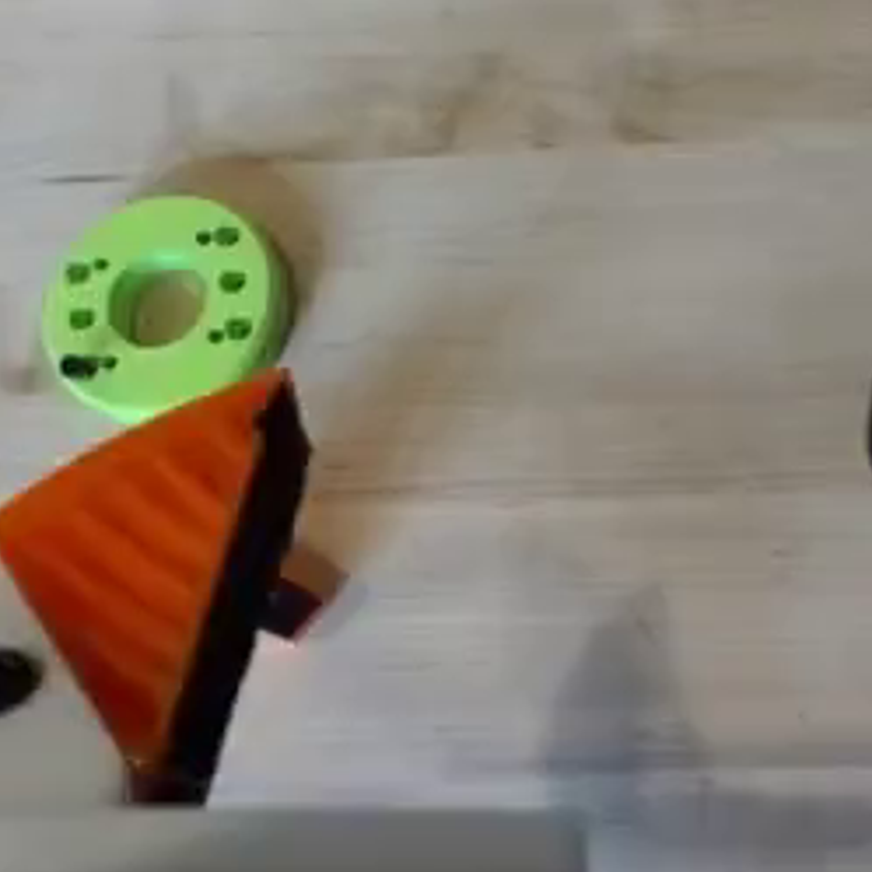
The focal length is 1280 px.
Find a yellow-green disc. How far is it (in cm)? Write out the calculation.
Pixel: (176, 250)
Opposite edges: (46, 361), (272, 248)
Apparent size = √((272 − 46)² + (361 − 248)²) = 253 px
Real size ≈ 9.2 cm
Depth = focal length × real size / apparent size = 1280 × 9.2 / 253 = 46.5 cm
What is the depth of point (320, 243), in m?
0.502
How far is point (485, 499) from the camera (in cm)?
45.7
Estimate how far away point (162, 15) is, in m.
0.552
